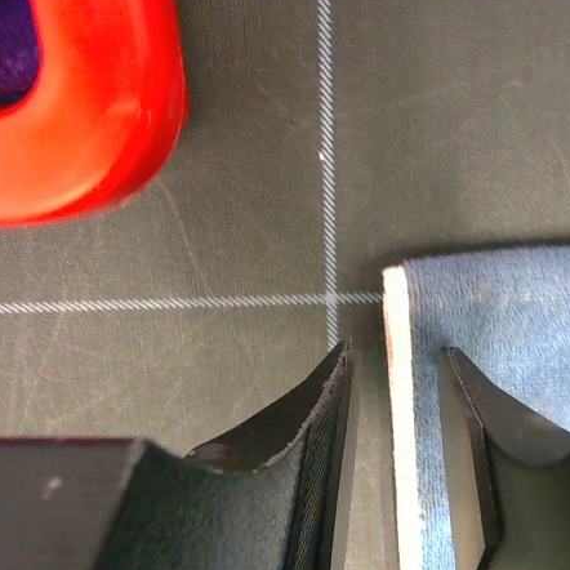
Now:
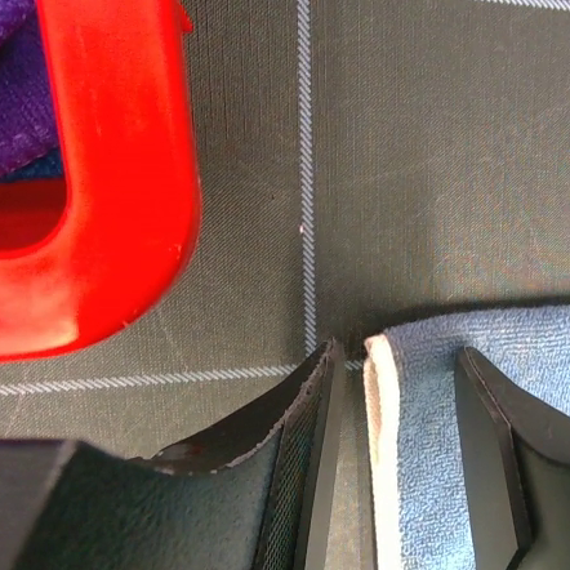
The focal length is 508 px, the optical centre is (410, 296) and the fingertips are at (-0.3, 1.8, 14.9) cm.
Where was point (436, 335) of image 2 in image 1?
[456, 274]
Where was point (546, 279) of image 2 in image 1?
out of view
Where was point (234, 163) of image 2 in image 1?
[253, 87]
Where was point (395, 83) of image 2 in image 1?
[418, 1]
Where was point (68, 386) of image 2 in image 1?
[103, 306]
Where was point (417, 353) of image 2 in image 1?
[435, 291]
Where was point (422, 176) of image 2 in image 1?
[445, 101]
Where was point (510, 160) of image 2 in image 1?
[540, 85]
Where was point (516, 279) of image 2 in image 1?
[545, 213]
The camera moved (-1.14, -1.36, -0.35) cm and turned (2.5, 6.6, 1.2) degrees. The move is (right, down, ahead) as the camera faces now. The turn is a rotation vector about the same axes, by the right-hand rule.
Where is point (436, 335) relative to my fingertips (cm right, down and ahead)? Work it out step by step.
Same point in image 1: (456, 274)
Lens distortion: small
Without the rotation = (456, 274) rotated by (-2.5, -6.6, -1.2) degrees = (397, 296)
Disparity in x = 397 − 436 = -39 px
Pixels from centre = 397 − 410 = -13 px
Depth = (focal length × move right − pixels from centre × move ahead) / disparity = (508 × (-1.14) − (-13) × (-0.35)) / (-39) = (-579.12 − 4.55) / (-39) = -583.67 / (-39) = 15.0 cm
Right of the camera = (x − centre x) × depth / focal length = (436 − 410) × 15.0 / 508 = 0.8 cm
Down from the camera = (y − centre y) × depth / focal length = (335 − 296) × 15.0 / 508 = 1.2 cm
From the fingertips = (right, down, depth) − fingertips = (0.8, 1.2, 15.0) − (-0.3, 1.8, 14.9) = (1.1, -0.6, 0.1) cm
Between the fingers? maybe
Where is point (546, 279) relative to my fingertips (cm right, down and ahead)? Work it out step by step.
Same point in image 1: out of view, so can't triangulate
Estimated depth ≈ 16.6 cm
Right of the camera = (x − centre x) × depth / focal length = (546 − 410) × 16.6 / 508 = 4.4 cm
Down from the camera = (y − centre y) × depth / focal length = (279 − 296) × 16.6 / 508 = -0.6 cm
From the fingertips = (right, down, depth) − fingertips = (4.4, -0.6, 16.6) − (-0.3, 1.8, 14.9) = (4.7, -2.4, 1.7) cm
Between the fingers? no
